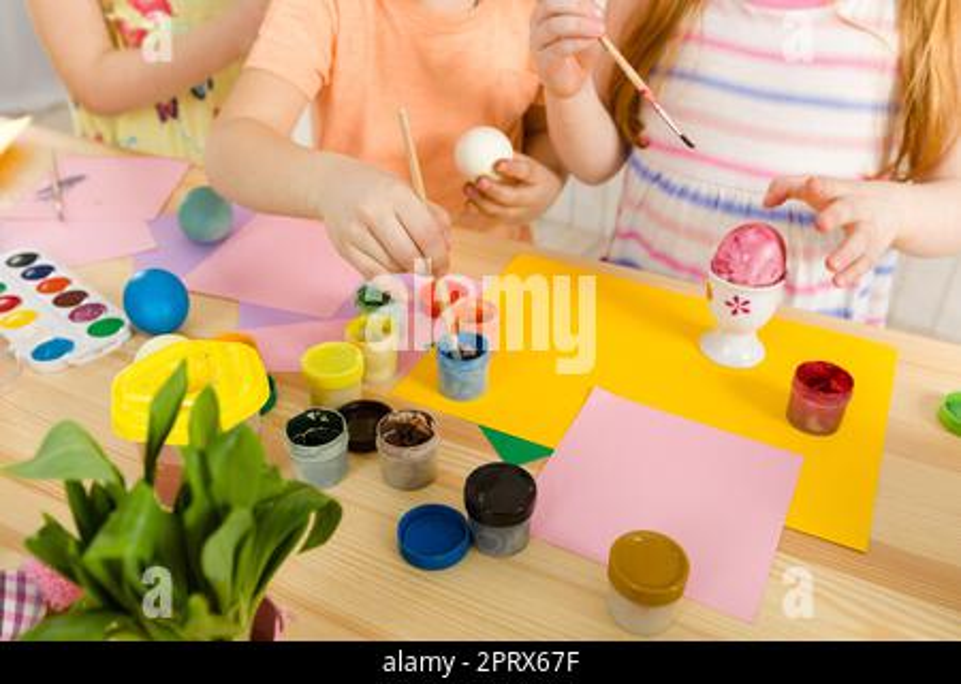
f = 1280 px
What's the 3D distance the paintbrush at (423, 197) to the white ceramic egg cup at (739, 321)? Answer in a sentence.
The distance of the paintbrush at (423, 197) from the white ceramic egg cup at (739, 321) is about 19.9 centimetres.
How far is the point at (285, 351) from the point at (69, 381)? Answer in a sentence.
The segment joining the point at (285, 351) and the point at (69, 381) has a length of 12.6 centimetres.
From the point at (699, 214), how far is the point at (146, 251)? Answer in a sentence.
A string stretched from the point at (699, 214) to the point at (146, 251) would measure 39.9 centimetres.
